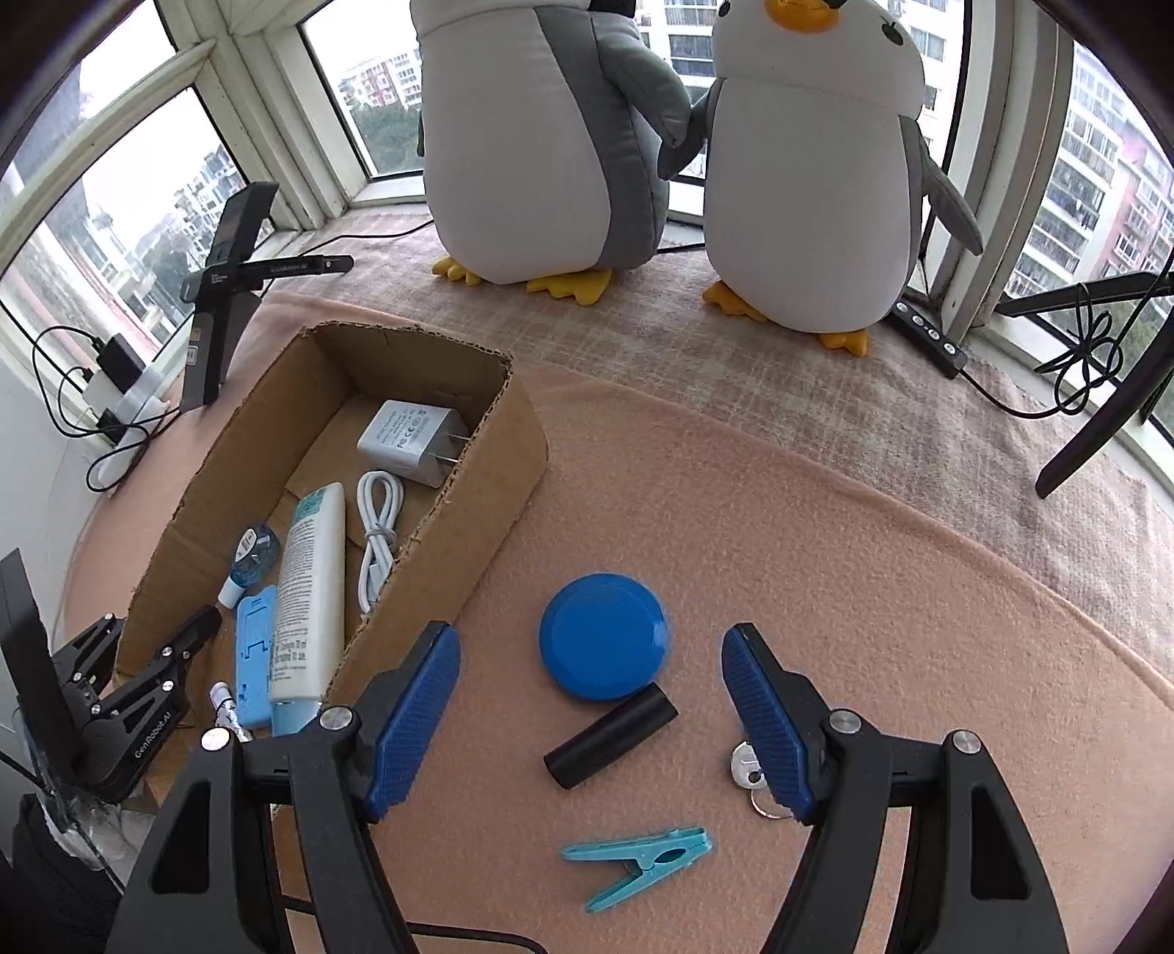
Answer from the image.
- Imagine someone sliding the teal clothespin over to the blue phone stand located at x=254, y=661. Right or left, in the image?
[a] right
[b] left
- [b]
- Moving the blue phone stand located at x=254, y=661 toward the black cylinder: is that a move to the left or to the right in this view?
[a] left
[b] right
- [b]
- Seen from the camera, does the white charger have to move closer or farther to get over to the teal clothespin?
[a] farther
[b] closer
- [b]
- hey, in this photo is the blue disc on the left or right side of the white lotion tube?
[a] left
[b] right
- [b]
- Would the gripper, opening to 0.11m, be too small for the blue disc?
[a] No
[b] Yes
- [a]
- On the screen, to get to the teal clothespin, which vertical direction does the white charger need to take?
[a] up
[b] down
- [b]
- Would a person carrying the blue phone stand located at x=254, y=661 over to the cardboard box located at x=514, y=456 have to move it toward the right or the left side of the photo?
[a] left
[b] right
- [b]
